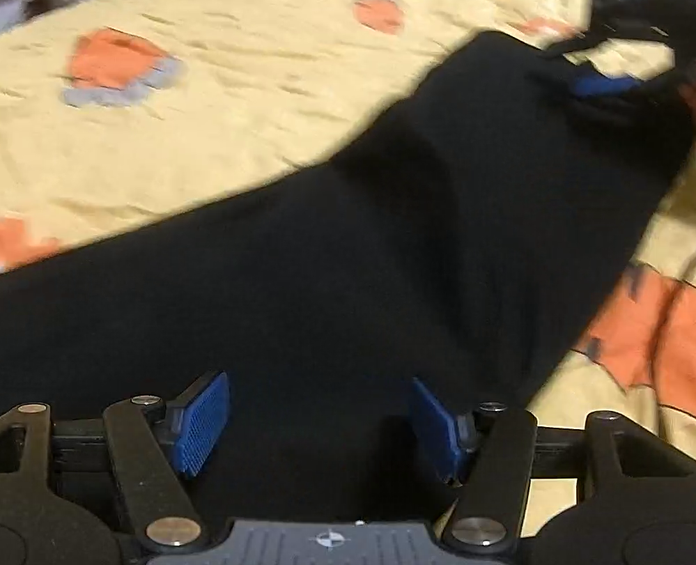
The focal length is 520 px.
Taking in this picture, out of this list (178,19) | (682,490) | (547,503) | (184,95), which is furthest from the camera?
(178,19)

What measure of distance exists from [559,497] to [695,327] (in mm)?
123

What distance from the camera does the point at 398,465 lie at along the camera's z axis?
0.152 metres

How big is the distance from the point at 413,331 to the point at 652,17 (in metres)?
0.249

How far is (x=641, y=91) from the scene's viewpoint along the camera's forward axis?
0.281 metres

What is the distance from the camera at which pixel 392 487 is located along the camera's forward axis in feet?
0.486

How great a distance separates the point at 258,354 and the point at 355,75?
255 mm

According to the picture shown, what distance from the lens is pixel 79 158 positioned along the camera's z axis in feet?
0.938

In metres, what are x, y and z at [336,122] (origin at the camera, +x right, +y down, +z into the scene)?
(-0.007, -0.099, 0.313)

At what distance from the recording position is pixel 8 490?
0.062 meters

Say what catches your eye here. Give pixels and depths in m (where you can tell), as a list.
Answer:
- bed (196,83): 0.353 m
- yellow bedspread (126,125): 0.312 m
- black pants (265,264)

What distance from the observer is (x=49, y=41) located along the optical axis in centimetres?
45.1

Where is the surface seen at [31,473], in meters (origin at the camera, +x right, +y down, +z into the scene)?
(-0.050, 0.031, 0.068)

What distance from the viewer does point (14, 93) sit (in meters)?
0.360

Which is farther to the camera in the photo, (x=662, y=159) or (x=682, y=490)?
(x=662, y=159)

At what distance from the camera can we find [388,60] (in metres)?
0.381

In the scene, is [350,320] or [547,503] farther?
[350,320]

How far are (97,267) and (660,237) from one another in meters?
0.278
